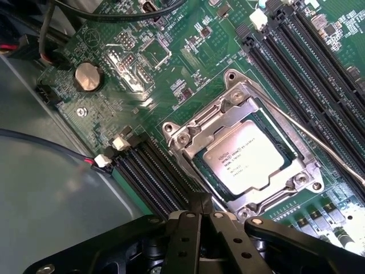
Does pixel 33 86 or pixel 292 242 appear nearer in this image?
pixel 292 242

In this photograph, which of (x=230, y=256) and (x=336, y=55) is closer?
(x=230, y=256)

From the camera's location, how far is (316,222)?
0.503ft

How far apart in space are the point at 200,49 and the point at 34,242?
0.144 m

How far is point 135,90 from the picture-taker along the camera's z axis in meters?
0.161

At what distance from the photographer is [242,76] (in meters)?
0.144

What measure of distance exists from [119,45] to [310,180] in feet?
0.522

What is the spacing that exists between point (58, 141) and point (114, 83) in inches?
2.36

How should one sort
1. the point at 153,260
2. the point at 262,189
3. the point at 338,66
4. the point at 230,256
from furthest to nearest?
the point at 262,189, the point at 338,66, the point at 153,260, the point at 230,256

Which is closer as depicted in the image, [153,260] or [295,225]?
[153,260]

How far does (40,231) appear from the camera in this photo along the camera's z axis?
11.5 cm

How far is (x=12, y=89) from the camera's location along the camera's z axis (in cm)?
15.7

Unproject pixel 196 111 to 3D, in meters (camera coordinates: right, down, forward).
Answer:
(0.010, -0.020, 0.156)

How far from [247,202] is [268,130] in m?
0.051

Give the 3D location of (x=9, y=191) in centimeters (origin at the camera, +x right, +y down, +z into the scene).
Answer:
(-8.8, 2.6, 11.3)

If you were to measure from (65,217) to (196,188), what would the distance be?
0.289 ft

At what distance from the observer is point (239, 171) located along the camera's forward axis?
150 mm

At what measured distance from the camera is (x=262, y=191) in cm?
15.2

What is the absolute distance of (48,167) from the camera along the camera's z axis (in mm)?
142

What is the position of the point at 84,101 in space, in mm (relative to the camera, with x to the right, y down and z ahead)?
(-74, -29, 170)

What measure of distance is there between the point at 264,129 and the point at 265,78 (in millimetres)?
32

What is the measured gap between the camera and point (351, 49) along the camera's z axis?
0.430 ft

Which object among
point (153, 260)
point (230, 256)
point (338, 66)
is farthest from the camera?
point (338, 66)
